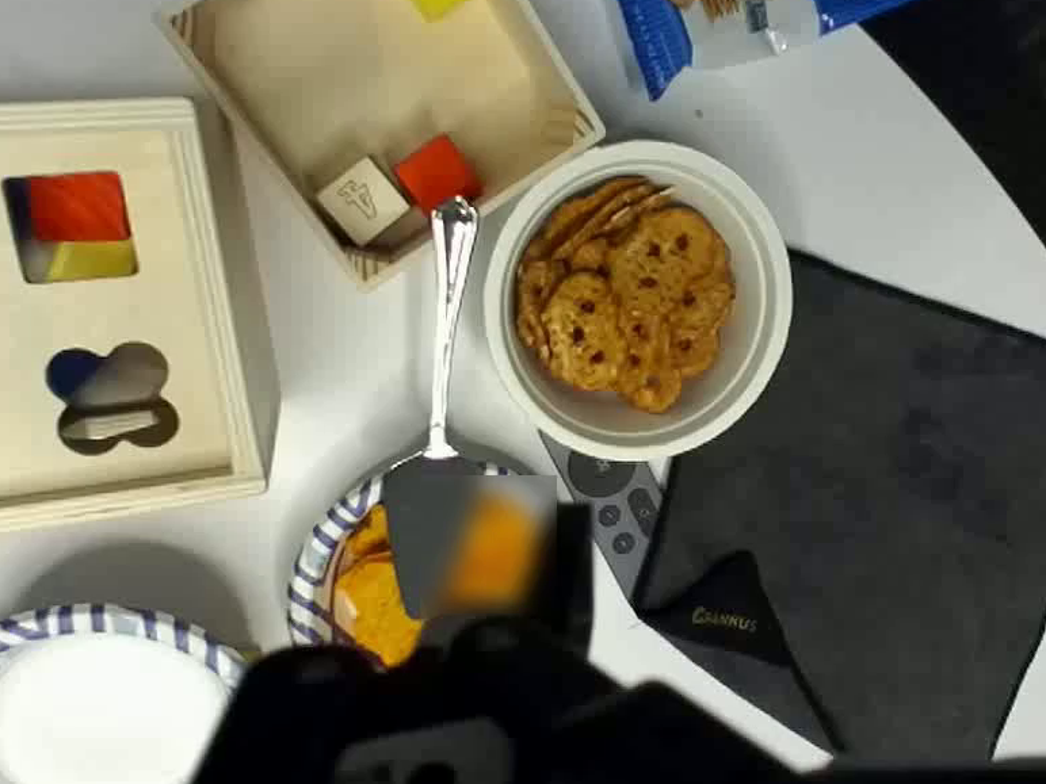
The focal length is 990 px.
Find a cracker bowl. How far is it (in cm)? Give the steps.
Location: (596, 425)
Endpoints: (501, 380), (775, 223)
Size in pixels = √((775 − 501)² + (380 − 223)²) = 316 px
Actual size ≈ 15.4 cm
Depth = focal length × actual size ÷ size in pixels = 990 × 15.4 ÷ 316 = 48.2 cm
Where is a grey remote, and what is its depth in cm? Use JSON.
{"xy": [614, 486], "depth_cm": 55.5}
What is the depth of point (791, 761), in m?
0.647
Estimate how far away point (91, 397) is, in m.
0.370
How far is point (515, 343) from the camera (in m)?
0.494
